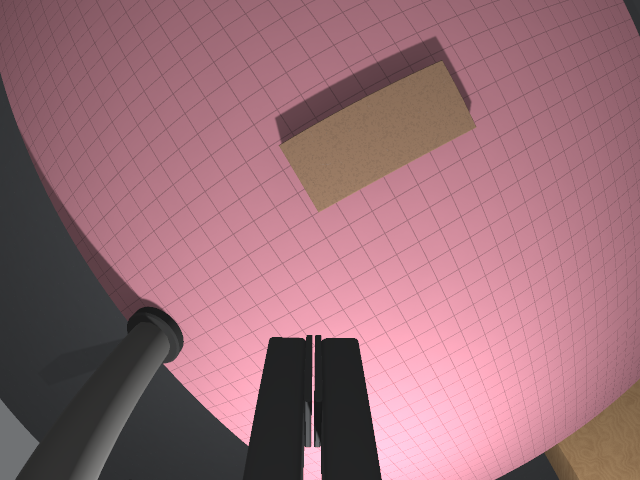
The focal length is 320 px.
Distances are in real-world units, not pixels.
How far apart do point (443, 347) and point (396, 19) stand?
16.92 inches

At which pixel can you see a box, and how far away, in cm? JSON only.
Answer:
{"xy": [378, 135], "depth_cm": 30.7}

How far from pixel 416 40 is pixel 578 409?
0.793 metres

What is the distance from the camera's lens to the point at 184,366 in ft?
1.415

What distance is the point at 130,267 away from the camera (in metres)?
0.384

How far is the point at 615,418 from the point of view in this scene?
0.597 metres

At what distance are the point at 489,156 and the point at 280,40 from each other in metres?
0.277

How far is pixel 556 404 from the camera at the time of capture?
1.505ft

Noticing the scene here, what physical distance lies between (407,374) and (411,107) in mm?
360

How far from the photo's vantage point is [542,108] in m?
0.309

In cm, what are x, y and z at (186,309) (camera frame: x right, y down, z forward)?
(-18.3, 9.5, 40.0)

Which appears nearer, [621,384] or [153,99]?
[153,99]

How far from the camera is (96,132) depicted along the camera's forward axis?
330 mm

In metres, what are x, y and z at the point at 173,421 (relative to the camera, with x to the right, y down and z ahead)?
(-0.976, 1.209, 1.705)

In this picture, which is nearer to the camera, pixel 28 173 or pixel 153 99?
pixel 153 99

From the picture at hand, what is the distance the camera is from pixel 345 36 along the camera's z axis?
29.8 cm

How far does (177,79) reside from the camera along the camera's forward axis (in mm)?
313

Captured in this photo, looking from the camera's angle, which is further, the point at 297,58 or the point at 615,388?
the point at 615,388
